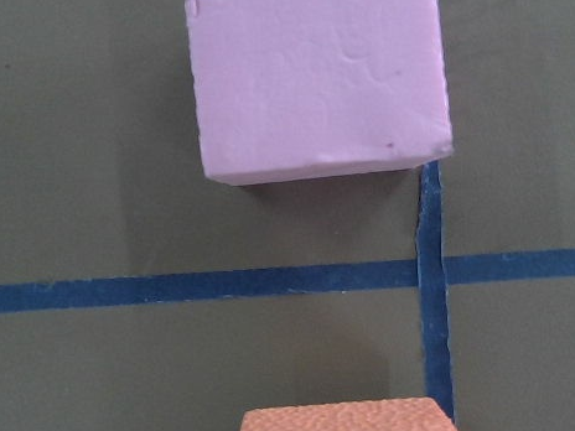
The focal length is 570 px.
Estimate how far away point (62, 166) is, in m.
0.201
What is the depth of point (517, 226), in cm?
20.2
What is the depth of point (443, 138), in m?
0.143
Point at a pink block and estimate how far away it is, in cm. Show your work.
Pixel: (316, 36)
Endpoints: (192, 64), (440, 38)
Size in the image = sqrt((440 - 192)**2 + (64 - 38)**2) = 249 px
Physical size ~ 6.2 cm
Depth = focal length * physical size / size in the image = 570 * 6.2 / 249 = 14.2 cm
